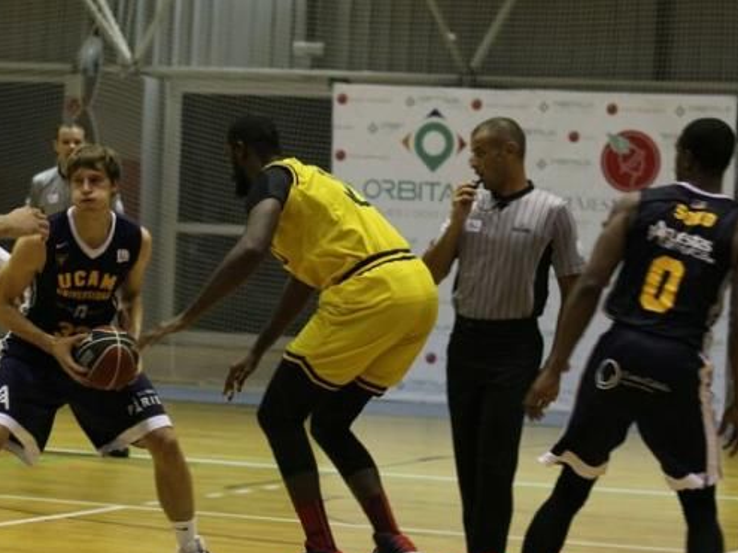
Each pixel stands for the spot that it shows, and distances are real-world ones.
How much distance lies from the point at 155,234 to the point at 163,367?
1.32 metres

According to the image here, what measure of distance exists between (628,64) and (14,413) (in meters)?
12.2

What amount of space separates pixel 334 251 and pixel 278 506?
3.60m

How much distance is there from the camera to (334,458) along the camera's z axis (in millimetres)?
8396

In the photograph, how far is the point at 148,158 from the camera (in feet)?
66.3

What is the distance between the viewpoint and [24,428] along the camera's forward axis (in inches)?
328

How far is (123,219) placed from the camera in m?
8.43

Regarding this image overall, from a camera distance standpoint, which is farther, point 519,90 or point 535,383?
point 519,90

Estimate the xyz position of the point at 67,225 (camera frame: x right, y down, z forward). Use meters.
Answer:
(-1.22, -0.20, 8.32)

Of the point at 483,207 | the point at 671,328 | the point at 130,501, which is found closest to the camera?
the point at 671,328

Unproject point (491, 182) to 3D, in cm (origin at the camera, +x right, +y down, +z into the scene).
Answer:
(49, -38, 829)

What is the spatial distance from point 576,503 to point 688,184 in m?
1.17

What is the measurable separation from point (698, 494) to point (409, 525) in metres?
4.19

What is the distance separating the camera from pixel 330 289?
27.5 feet

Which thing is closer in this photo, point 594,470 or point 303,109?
point 594,470

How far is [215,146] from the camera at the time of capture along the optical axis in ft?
67.5

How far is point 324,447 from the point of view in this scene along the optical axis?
8.53 metres

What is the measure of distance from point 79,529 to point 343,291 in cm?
274

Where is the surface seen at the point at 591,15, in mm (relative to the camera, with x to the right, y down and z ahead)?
(2127, -2498, 19837)

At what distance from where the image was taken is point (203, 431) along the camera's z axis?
1598 cm

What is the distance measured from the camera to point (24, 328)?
26.9 feet

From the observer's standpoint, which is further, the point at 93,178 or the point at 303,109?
the point at 303,109

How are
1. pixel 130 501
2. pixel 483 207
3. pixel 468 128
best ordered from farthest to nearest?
pixel 468 128, pixel 130 501, pixel 483 207
